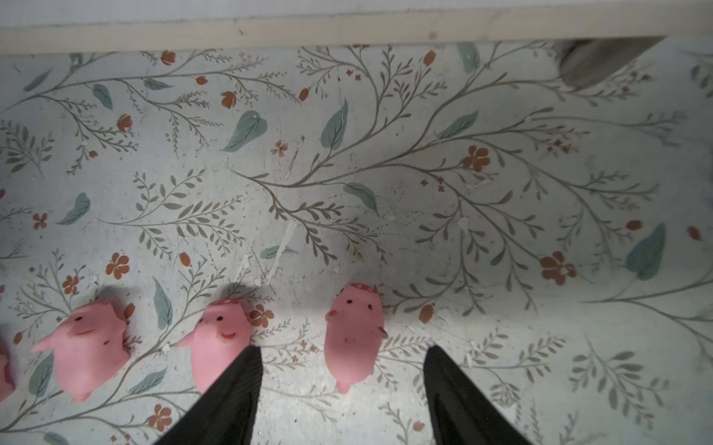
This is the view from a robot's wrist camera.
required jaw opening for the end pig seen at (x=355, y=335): 1.2 inches
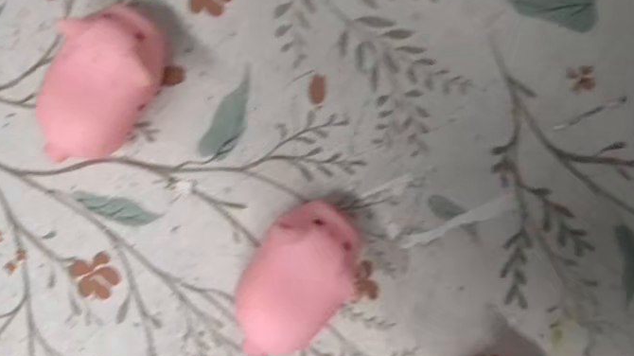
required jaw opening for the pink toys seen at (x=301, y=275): 1.2 inches
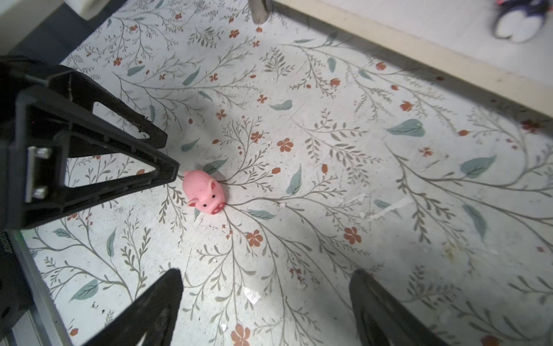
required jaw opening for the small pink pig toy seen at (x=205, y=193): 1.5 inches
